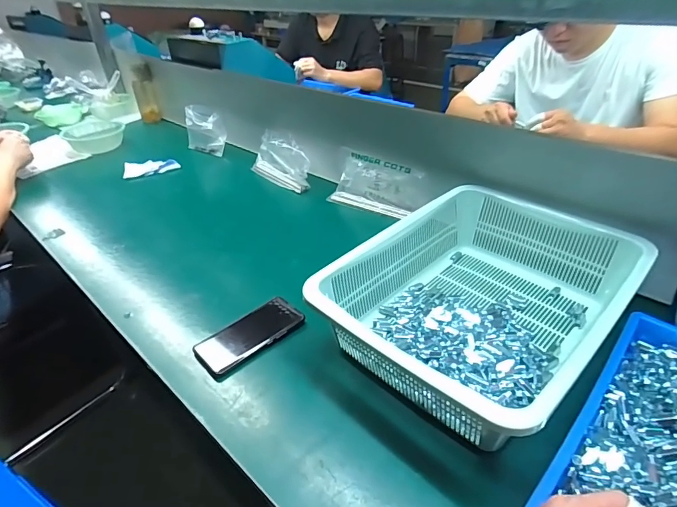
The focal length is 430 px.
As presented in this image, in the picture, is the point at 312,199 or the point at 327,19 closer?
the point at 312,199

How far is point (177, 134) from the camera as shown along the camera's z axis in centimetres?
149.9

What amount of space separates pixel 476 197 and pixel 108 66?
1.618 m

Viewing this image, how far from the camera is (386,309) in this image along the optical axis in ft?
2.236

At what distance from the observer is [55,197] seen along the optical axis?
1127 millimetres

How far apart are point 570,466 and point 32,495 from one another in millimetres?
857

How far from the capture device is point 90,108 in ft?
5.310

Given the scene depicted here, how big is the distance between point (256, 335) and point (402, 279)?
25.9 cm

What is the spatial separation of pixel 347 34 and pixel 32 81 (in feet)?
5.492

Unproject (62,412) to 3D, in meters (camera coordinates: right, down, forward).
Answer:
(-0.913, 0.529, 1.386)

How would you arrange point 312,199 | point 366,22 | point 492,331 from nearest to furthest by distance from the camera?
point 492,331 < point 312,199 < point 366,22

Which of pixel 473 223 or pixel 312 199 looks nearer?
pixel 473 223

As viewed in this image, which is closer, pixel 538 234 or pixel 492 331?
pixel 492 331

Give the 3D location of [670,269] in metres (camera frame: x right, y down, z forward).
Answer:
(0.491, 0.024, 0.643)

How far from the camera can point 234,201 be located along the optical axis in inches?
48.73

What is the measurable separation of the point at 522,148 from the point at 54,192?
3.951 ft

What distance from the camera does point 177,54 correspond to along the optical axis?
4.775ft

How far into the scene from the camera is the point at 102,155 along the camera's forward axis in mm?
1334

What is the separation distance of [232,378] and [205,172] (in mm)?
863

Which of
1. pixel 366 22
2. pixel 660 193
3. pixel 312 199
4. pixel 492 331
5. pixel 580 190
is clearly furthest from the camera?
pixel 366 22

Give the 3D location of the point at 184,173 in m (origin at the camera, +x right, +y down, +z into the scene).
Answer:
(-0.475, -0.246, 1.295)

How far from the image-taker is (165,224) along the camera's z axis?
1.029 metres

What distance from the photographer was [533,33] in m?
1.203
